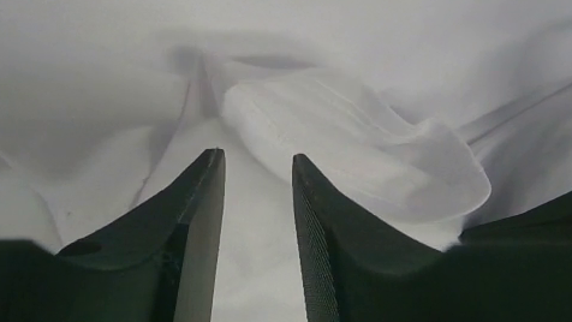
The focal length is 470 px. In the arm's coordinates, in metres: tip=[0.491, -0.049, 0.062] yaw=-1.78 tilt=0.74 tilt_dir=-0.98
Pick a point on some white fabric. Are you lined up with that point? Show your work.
White fabric: at (45, 111)
Going straight down, the gripper lands at: (197, 117)
Error right in the picture ≈ -0.053 m
Error up in the picture ≈ 0.014 m
Picture right, in the arm's axes = (cos(yaw), sin(yaw)) = (cos(-1.78), sin(-1.78)) = (-0.208, -0.978)
Picture up, in the arm's axes = (-sin(yaw), cos(yaw)) = (0.978, -0.208)
Move = error right × picture right + error up × picture up = -0.053 × (-0.208, -0.978) + 0.014 × (0.978, -0.208) = (0.025, 0.049) m
New position = tip + move = (0.491, -0.049) + (0.025, 0.049) = (0.516, 0.000) m
Length of the move = √(0.025² + 0.049²) = 0.055 m
Lined up (within 0.02 m)? 0.055 ≥ 0.02, so no
